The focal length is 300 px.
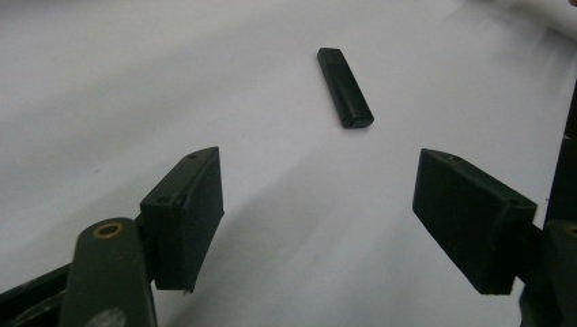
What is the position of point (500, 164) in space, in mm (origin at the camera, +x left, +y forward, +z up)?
(-143, 198, 0)

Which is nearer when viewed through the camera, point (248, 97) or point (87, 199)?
point (87, 199)

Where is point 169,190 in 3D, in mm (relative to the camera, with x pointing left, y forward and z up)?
(29, 72, -6)

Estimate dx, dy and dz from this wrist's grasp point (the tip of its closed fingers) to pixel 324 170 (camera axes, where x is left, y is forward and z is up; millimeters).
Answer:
(-9, 44, -2)

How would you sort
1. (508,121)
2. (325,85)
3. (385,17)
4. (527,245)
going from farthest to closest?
(385,17) > (508,121) > (325,85) > (527,245)

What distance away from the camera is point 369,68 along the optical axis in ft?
0.693

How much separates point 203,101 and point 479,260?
0.138 m

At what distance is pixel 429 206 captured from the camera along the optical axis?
94 millimetres

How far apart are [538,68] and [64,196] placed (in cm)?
38.2

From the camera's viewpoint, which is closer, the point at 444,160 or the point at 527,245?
the point at 527,245

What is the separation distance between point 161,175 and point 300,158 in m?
0.068

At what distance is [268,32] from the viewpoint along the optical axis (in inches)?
7.92

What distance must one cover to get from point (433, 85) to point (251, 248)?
0.186 m

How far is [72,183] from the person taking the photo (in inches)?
4.72

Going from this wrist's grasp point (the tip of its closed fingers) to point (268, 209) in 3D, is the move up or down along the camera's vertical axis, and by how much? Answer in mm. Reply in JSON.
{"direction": "down", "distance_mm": 19}

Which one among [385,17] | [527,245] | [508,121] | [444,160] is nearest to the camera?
[527,245]

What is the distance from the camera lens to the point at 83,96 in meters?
0.140

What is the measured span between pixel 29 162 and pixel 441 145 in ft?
0.715

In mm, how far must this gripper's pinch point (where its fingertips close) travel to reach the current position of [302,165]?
42

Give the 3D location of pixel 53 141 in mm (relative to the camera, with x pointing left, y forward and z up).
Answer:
(101, 126, 10)

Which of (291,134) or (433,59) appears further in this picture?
(433,59)

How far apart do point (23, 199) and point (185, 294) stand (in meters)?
0.072

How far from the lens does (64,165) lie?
122 mm

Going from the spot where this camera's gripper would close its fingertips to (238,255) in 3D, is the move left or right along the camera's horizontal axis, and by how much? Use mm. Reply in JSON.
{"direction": "left", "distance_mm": 31}

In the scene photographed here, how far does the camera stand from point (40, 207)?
0.113 meters

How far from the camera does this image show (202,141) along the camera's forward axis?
0.146m

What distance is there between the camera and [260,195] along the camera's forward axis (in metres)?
0.139
